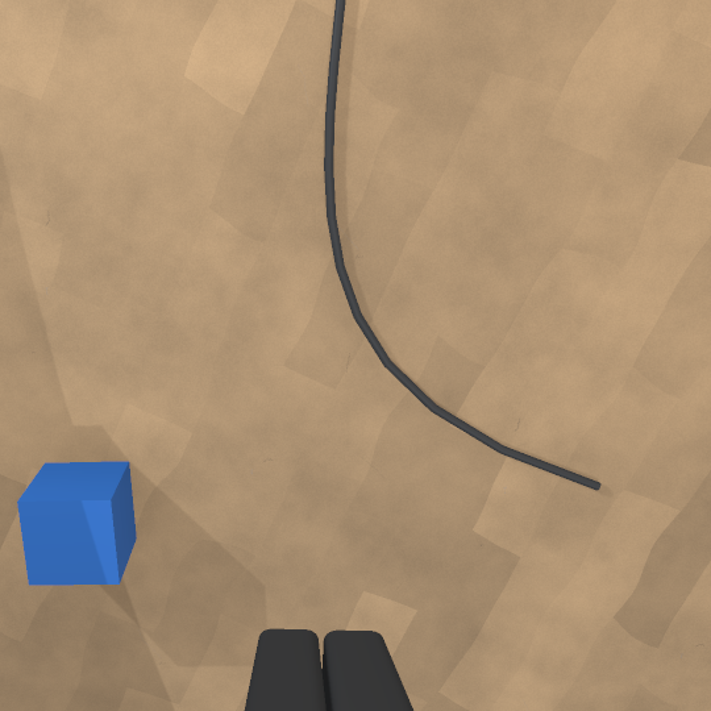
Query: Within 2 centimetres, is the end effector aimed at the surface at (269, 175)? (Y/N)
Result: N
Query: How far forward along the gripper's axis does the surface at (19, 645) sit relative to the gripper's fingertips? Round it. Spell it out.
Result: thirty centimetres
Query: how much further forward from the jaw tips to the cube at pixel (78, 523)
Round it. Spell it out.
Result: twenty-five centimetres
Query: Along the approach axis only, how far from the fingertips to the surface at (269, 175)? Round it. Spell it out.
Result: twenty-nine centimetres
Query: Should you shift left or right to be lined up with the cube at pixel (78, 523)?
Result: left
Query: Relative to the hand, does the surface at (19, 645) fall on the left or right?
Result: left
